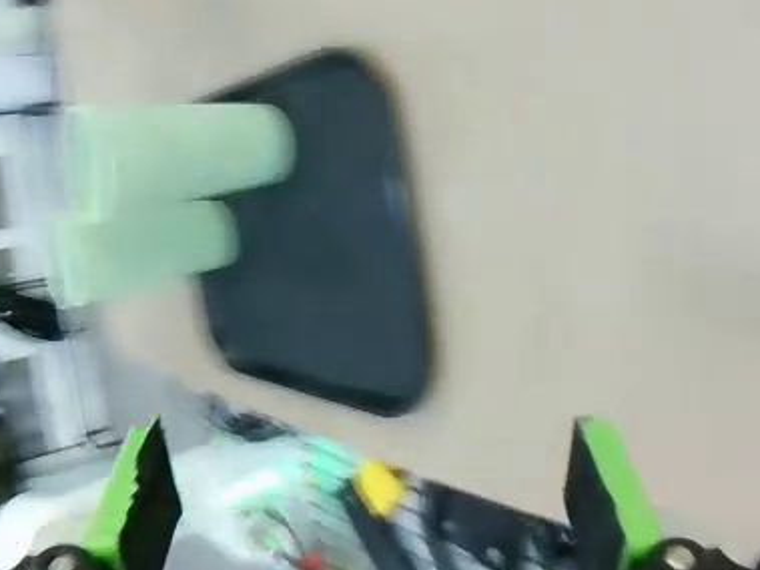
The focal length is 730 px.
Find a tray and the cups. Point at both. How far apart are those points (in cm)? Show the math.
Tray: at (323, 243), depth ≈ 55.9 cm
Cups: at (175, 151), depth ≈ 50.3 cm
Gap in the image plane ≈ 12.2 cm
Depth gap = 55.9 − 50.3 = 5.6 cm
Straight-line distance = √(gap in the image plane² + depth gap²) = √(12.2² + 5.6²) = 13.4 cm
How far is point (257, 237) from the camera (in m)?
0.641
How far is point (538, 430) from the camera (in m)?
0.419
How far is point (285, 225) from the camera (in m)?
0.601
